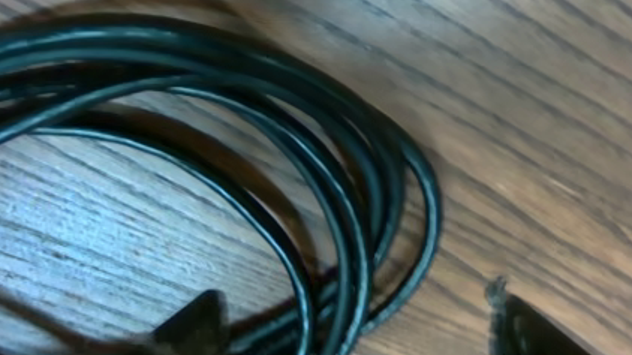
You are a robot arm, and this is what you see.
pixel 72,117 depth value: 0.110 m
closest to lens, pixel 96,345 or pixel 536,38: Pixel 536,38
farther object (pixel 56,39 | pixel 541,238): Pixel 541,238
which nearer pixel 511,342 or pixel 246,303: Pixel 511,342
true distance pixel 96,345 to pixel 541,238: 0.127 m
